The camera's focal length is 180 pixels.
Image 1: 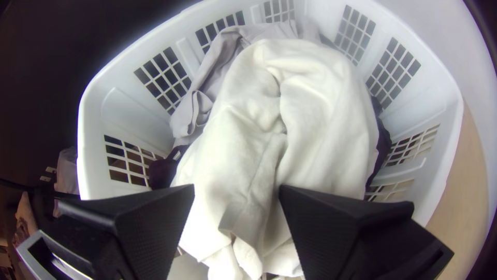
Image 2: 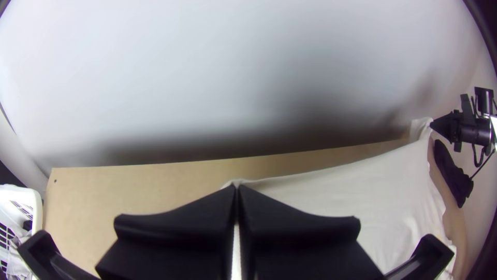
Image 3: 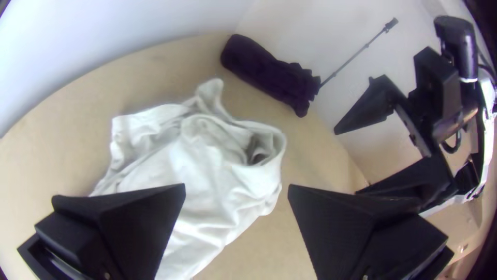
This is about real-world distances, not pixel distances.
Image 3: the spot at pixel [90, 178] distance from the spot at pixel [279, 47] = 114.9 cm.
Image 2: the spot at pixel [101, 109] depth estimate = 26.0 cm.
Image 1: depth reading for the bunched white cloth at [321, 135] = 11.1 cm.
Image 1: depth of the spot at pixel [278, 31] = 28.9 cm.
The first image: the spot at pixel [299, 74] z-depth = 12.1 cm.
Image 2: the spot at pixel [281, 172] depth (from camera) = 25.0 cm.
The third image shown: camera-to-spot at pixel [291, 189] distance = 10.2 cm.
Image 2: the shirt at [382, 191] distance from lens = 23.7 cm.
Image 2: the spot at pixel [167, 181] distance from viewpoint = 22.2 cm.
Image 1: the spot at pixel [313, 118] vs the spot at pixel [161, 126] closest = The spot at pixel [313, 118].
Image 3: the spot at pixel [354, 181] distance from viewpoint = 47.6 cm.
